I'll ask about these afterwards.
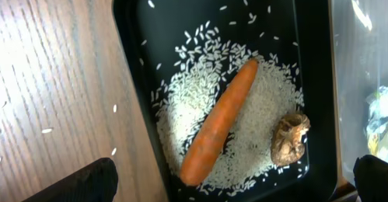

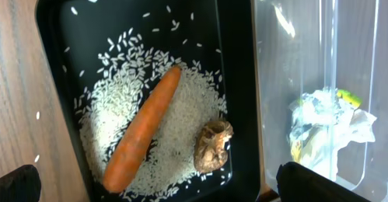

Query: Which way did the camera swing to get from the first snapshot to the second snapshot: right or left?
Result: right
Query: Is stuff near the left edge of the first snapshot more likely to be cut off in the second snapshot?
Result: yes
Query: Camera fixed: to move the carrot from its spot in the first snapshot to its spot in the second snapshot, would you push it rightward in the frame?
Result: no
